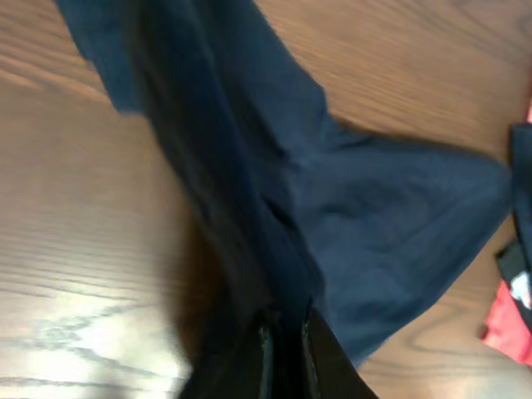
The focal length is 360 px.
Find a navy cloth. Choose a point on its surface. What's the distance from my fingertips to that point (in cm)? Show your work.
Where the fingertips would meet: at (283, 327), depth ~ 9.5 cm
Navy cloth: at (349, 217), depth ~ 42.5 cm
Ahead = object depth - fingertip depth = 42.5 - 9.5 = 33.0 cm
Right of the fingertips ~ 7.4 cm
Down from the fingertips ~ -1.3 cm
Straight-line distance = sqrt(ahead**2 + right**2 + down**2) = sqrt(33.0**2 + 7.4**2 + (-1.3)**2) = 33.8 cm
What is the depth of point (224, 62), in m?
0.352
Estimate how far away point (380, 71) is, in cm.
44.6
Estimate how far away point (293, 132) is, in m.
0.385
